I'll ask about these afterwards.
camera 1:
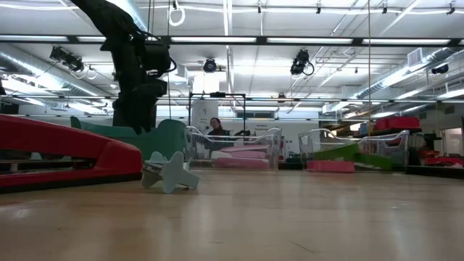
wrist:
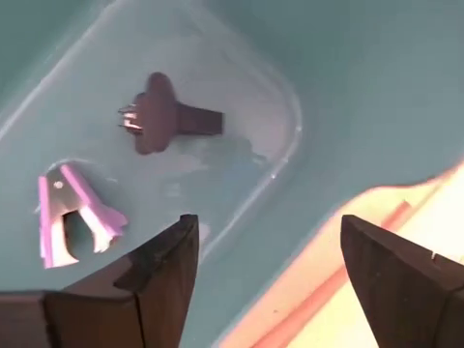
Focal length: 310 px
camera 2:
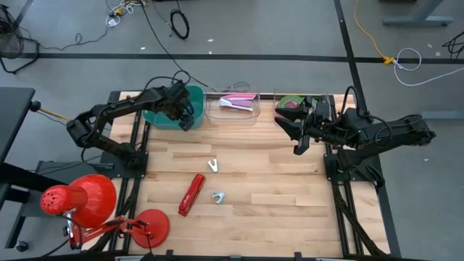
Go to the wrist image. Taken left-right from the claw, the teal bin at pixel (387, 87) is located 4.1 centimeters right.
